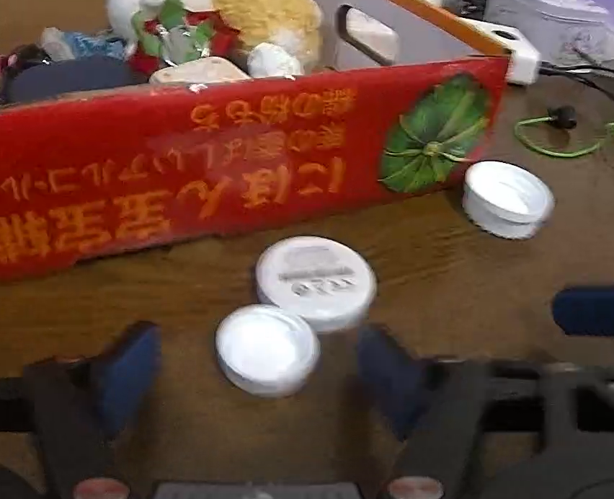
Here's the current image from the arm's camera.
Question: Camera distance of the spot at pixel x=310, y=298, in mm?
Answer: 180 millimetres.

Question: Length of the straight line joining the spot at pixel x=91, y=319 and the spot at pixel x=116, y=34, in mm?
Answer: 203 millimetres.

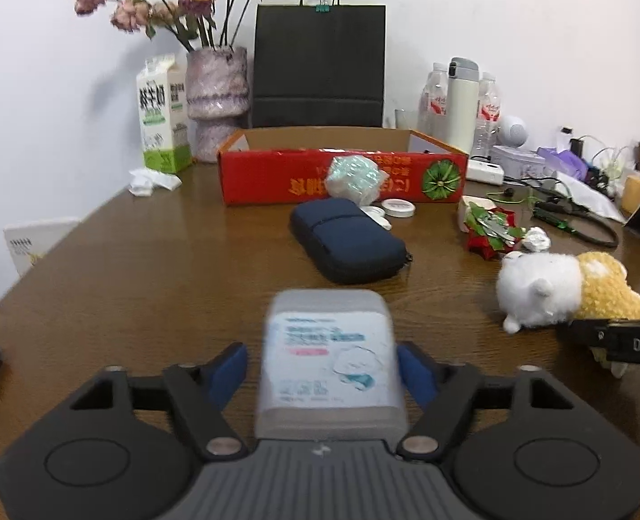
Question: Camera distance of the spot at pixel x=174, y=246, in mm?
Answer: 321 millimetres.

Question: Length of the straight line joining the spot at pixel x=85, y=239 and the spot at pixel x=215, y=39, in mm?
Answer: 469 millimetres.

